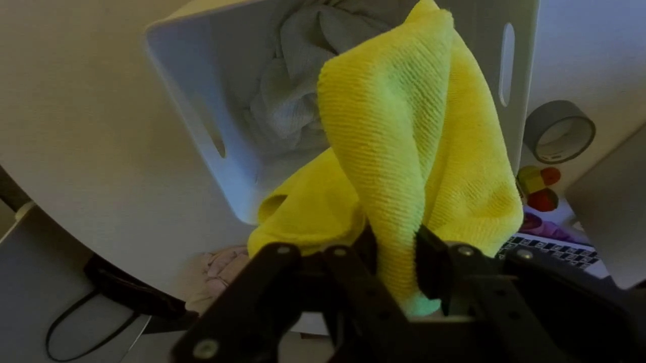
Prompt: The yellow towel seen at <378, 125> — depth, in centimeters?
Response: About 13.1 centimeters.

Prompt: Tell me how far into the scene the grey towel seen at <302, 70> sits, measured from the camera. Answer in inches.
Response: About 19.9 inches.

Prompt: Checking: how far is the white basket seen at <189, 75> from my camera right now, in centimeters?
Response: About 45.9 centimeters.

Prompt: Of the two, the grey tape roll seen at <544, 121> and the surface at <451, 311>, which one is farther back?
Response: The grey tape roll seen at <544, 121>.

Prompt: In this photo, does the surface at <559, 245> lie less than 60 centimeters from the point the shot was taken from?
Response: No.

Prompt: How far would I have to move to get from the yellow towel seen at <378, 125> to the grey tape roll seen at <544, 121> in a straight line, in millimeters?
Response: About 528 millimeters.

